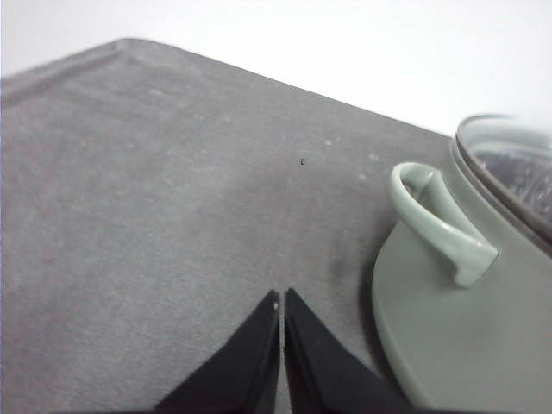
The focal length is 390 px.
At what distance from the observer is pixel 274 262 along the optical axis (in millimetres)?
318

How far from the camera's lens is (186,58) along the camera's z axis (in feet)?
2.253

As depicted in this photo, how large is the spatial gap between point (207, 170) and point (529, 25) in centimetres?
56.6

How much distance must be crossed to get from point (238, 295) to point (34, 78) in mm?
389

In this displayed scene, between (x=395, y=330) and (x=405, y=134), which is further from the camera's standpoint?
(x=405, y=134)

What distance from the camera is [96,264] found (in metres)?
0.267

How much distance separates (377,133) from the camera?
64.4 cm

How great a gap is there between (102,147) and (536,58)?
26.22 inches

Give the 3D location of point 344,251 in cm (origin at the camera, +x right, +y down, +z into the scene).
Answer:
(5.2, 4.1, 35.6)

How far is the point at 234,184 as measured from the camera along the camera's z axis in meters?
0.397

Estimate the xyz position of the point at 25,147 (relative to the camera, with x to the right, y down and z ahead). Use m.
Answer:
(-0.233, -0.053, 0.350)

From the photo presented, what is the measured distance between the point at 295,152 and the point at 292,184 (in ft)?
0.274

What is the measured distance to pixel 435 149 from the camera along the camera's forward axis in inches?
25.84

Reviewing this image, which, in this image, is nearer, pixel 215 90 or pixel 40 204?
pixel 40 204

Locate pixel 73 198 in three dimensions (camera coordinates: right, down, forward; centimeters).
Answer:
(-17.0, -0.6, 31.4)

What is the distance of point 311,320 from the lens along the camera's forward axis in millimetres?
104

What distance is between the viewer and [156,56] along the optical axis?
65.0 centimetres

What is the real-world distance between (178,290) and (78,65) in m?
0.416

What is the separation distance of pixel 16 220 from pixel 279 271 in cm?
19.3

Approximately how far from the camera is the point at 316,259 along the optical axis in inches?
13.27

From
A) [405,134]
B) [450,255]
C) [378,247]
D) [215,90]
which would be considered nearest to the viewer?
[450,255]

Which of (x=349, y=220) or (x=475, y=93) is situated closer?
(x=349, y=220)

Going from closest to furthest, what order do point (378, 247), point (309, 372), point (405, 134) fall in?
point (309, 372)
point (378, 247)
point (405, 134)
